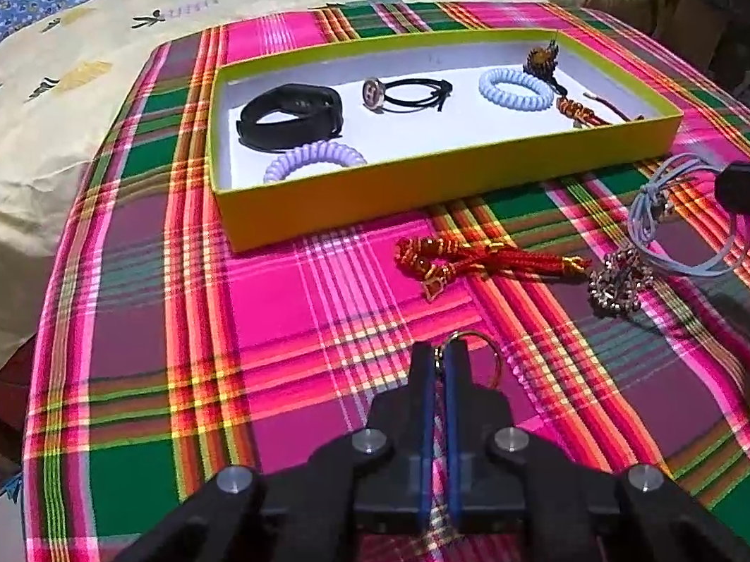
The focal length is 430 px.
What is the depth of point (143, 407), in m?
0.12
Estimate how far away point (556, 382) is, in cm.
14.9
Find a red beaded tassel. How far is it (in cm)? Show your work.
Position in the image: (416, 254)
Endpoints: (403, 270), (589, 260)
Span in the image = √((589 − 403)² + (270 − 260)²) = 186 px
Actual span ≈ 8.3 cm
Distance = focal length × actual span ÷ span in the image = 430 × 8.3 ÷ 186 = 19.2 cm
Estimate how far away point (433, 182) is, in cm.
19.9
